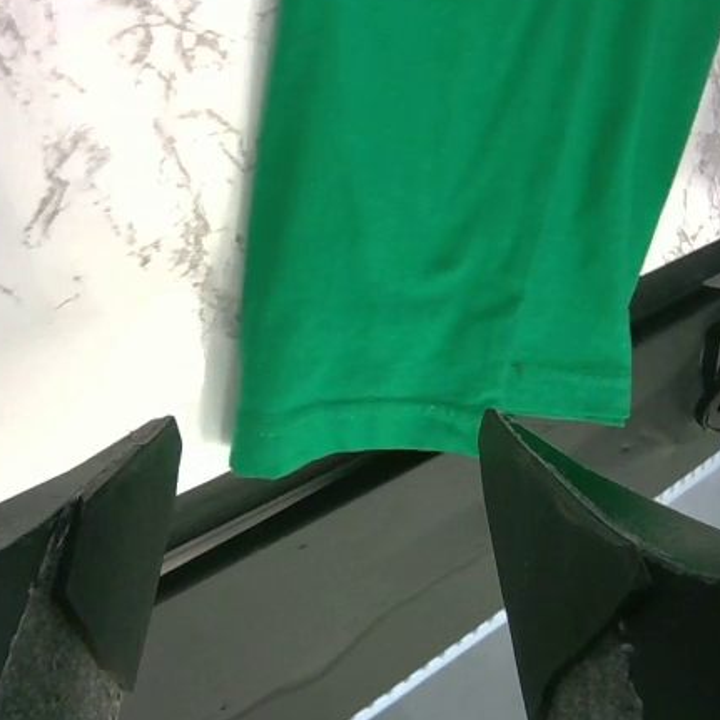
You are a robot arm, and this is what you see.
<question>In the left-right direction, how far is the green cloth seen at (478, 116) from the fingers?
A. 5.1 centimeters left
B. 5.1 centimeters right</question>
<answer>B. 5.1 centimeters right</answer>
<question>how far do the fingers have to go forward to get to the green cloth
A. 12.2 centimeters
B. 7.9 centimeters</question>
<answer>A. 12.2 centimeters</answer>
